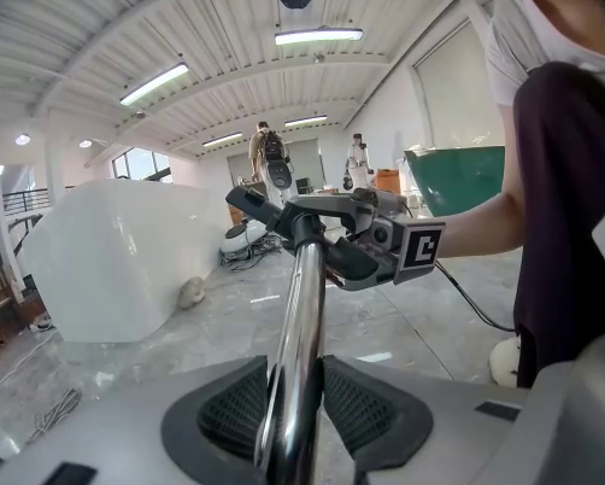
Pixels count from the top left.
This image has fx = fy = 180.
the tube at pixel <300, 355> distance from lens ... 9.6 centimetres
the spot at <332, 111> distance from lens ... 497.6 centimetres
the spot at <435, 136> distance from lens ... 260.9 centimetres
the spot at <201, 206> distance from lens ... 112.3 centimetres
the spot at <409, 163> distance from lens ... 150.5 centimetres
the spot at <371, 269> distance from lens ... 20.5 centimetres
